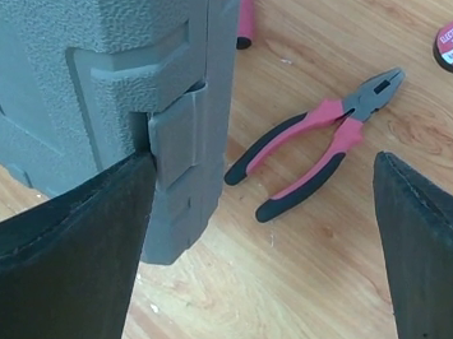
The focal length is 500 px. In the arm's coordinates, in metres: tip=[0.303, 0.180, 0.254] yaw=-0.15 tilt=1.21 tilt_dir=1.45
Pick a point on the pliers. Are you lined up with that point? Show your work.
Pliers: at (378, 91)
Spot straight below the gripper: (298, 233)
Offset right in the image ≈ 0.064 m
Offset up in the image ≈ 0.106 m
Image right, in the arm's axes = (cos(yaw), sin(yaw)) = (cos(-0.15), sin(-0.15)) = (0.989, -0.149)
Image up, in the arm's axes = (-sin(yaw), cos(yaw)) = (0.149, 0.989)
Move = offset right × image right + offset up × image up = 0.064 × (0.989, -0.149) + 0.106 × (0.149, 0.989) = (0.079, 0.095) m
Target = tip + move = (0.303, 0.180) + (0.079, 0.095) = (0.382, 0.275) m
Distance to move = √(0.079² + 0.095²) = 0.124 m
Lined up (within 0.02 m)? 0.124 ≥ 0.02, so no
